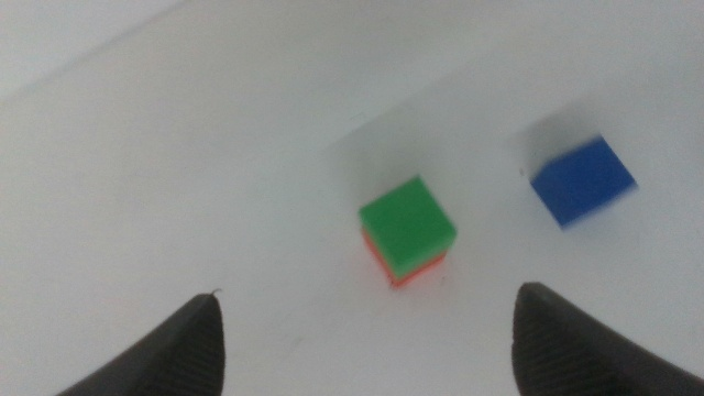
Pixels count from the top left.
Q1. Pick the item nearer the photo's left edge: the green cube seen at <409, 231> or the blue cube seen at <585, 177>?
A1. the green cube

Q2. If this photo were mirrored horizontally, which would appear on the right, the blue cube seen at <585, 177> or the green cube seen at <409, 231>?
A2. the green cube

